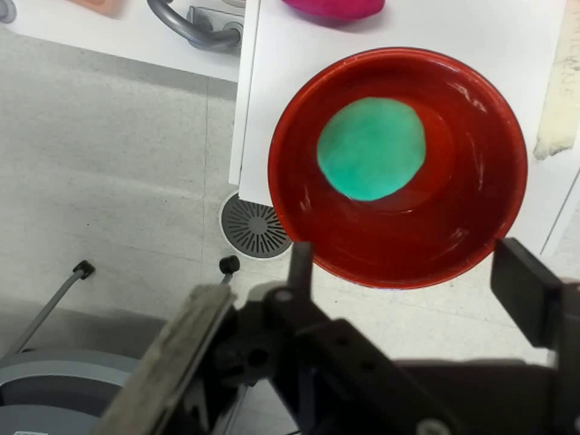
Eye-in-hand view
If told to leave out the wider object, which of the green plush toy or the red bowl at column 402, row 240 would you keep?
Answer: The green plush toy
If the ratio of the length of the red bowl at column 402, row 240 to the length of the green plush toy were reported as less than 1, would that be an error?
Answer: Yes
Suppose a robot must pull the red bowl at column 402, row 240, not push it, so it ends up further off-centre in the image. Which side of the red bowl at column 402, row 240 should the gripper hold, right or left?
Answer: Right
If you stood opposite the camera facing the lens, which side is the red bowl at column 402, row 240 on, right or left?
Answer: Left
